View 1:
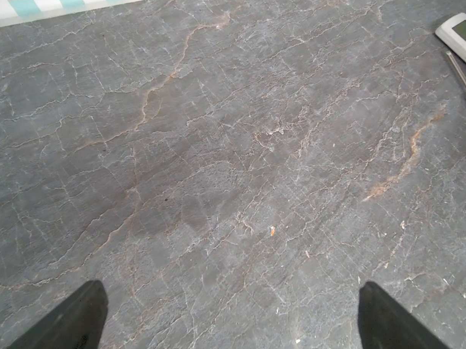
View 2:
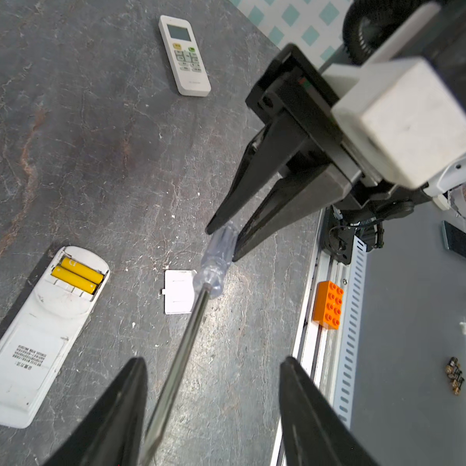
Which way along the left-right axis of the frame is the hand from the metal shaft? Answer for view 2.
Right
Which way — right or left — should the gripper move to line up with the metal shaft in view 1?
Right
